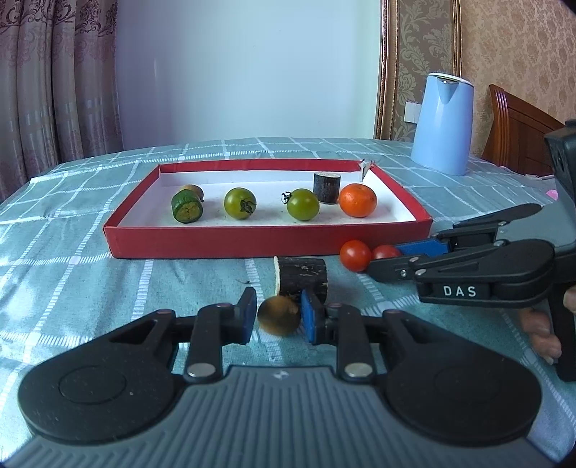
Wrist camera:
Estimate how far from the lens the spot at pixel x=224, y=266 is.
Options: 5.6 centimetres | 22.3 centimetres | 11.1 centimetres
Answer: 22.3 centimetres
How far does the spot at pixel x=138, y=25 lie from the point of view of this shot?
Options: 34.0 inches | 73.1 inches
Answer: 34.0 inches
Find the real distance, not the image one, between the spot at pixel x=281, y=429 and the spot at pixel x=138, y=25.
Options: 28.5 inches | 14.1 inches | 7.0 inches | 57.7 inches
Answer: 57.7 inches
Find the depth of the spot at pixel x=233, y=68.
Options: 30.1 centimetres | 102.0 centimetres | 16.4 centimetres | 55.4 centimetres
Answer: 102.0 centimetres
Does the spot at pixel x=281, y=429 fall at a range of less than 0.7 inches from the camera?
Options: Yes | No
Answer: No
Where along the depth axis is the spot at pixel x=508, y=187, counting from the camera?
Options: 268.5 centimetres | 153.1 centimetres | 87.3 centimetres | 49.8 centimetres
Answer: 49.8 centimetres
